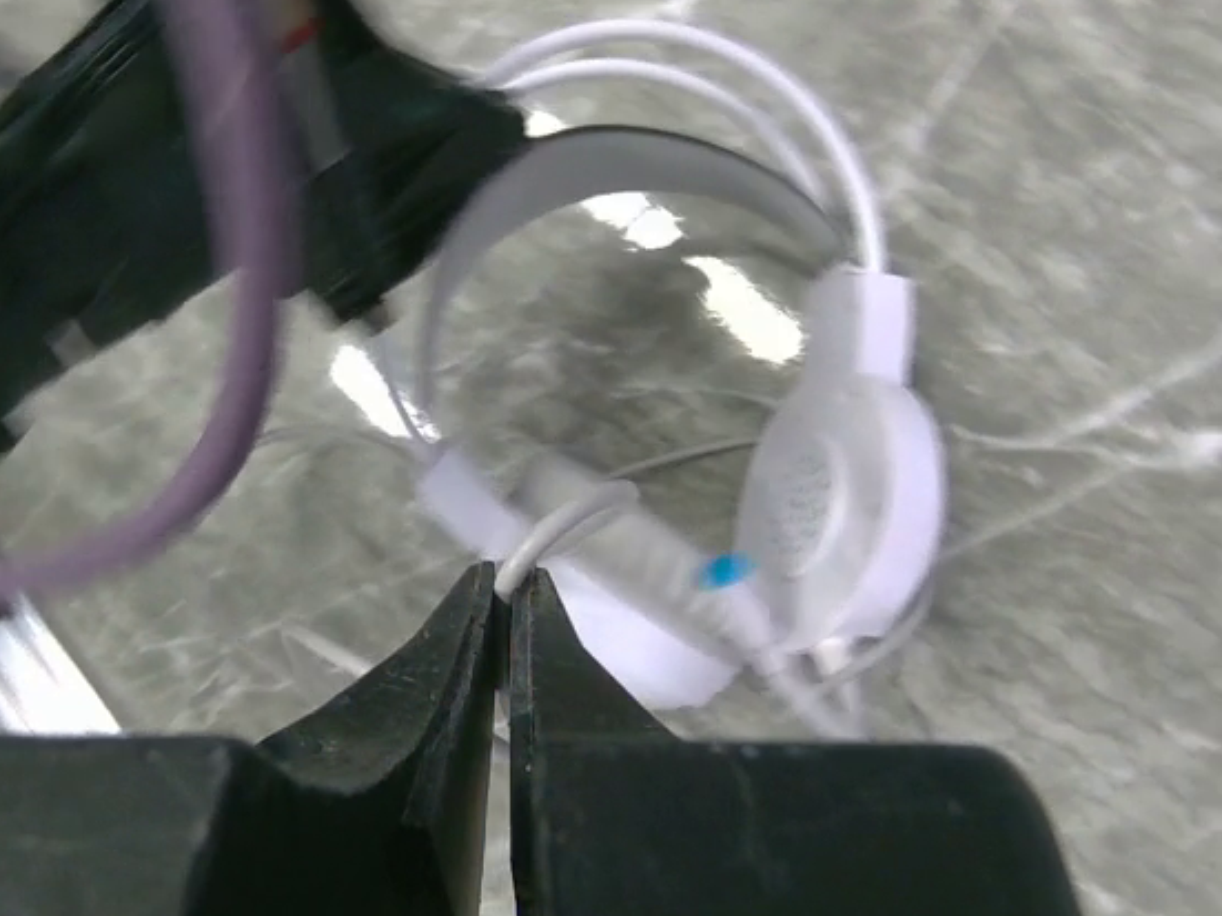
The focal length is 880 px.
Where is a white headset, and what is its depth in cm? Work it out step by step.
Pixel: (843, 491)
Edge pixels: (434, 281), (943, 464)
Size in pixels = √((943 - 434)² + (464 - 281)²) = 541 px
Physical size ≈ 16.6 cm
Distance = focal length × physical size / size in pixels = 880 × 16.6 / 541 = 27.0 cm
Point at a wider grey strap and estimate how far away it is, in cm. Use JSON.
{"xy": [573, 167], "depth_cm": 29.2}
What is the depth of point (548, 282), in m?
0.39
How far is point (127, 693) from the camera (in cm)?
46.3
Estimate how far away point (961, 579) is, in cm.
33.0
